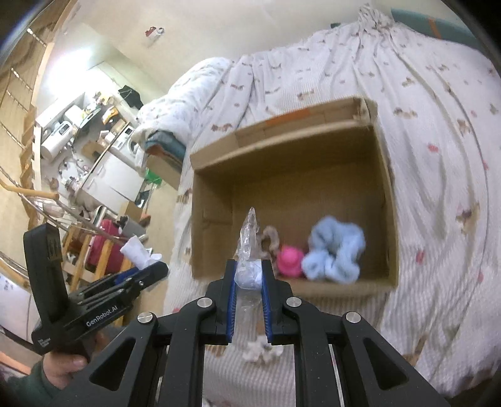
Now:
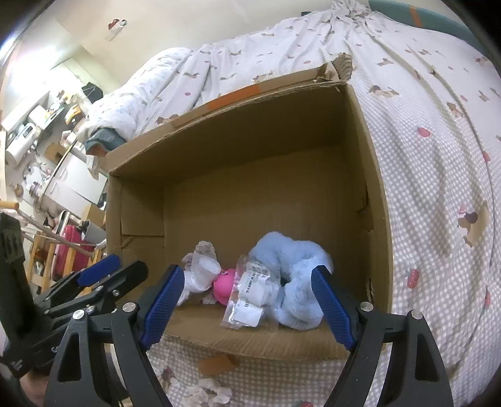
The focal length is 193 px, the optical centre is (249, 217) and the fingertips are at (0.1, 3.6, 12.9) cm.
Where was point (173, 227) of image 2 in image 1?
[240, 217]
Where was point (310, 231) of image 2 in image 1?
[351, 219]
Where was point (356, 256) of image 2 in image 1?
[381, 238]
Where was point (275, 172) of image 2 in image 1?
[324, 178]
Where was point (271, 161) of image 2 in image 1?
[320, 170]
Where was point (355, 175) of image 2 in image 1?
[378, 183]
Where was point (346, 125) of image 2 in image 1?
[373, 151]
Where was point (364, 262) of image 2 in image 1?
[385, 241]
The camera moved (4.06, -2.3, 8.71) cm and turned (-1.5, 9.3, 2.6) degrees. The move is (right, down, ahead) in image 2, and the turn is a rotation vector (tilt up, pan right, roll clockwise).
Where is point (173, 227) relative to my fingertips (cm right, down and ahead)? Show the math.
In image 1: (240, 217)
Lens distortion: too large to triangulate
Estimated depth ~ 27.8 cm
Right of the camera ~ -11.5 cm
Down from the camera ~ 1.6 cm
From the fingertips = (right, down, depth) - fingertips = (-11.5, 1.6, 27.8) - (0.1, 3.6, 12.9) = (-11.6, -2.0, 14.9) cm
Is that point where the fingertips would close? no
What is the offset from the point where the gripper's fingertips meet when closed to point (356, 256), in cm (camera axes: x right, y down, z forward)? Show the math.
In image 1: (381, 238)
Lens distortion: large, but it mostly cancels out here
With the camera's turn undone = (381, 238) rotated by (1.5, -9.3, -2.6) degrees = (340, 226)
Parallax in y = 226 - 256 = -30 px
Pixels from centre = 226 - 217 = 9 px
Depth = (focal length * move down - pixels from centre * move ahead) / parallax = (193 * (-2.3) - 9 * 8.71) / (-30) = (-443.9 - 78.39) / (-30) = -522.29 / (-30) = 17.4 cm
Right of the camera ~ 11.1 cm
Down from the camera ~ 4.1 cm
From the fingertips = (right, down, depth) - fingertips = (11.1, 4.1, 17.4) - (0.1, 3.6, 12.9) = (11.0, 0.5, 4.5) cm
Is that point where the fingertips would close? no
